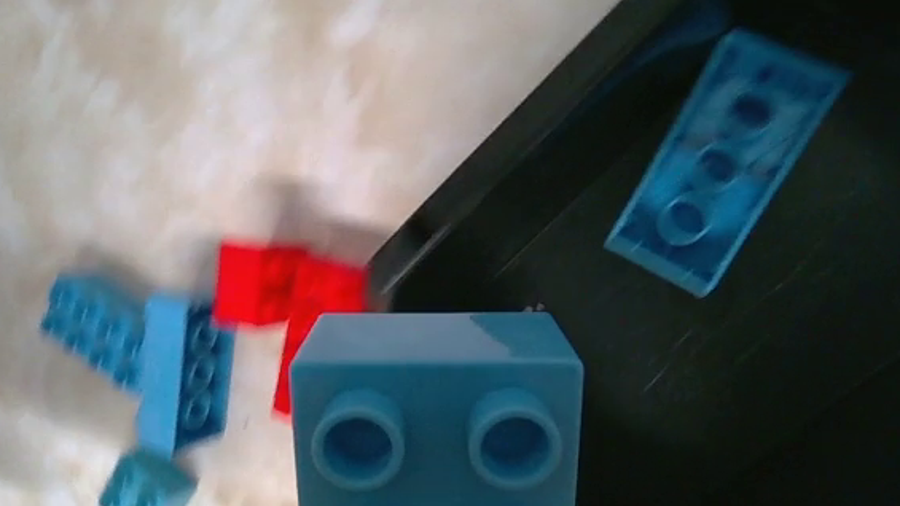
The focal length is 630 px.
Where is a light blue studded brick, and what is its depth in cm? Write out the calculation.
Location: (437, 420)
Edges: (300, 498), (574, 498)
Apparent span = 574 - 300 = 274 px
Actual span ≈ 3.2 cm
Distance from the camera = focal length * actual span / apparent span = 630 * 3.2 / 274 = 7.4 cm
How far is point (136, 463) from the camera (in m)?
0.277
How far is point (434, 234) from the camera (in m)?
0.148
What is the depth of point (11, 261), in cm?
32.2
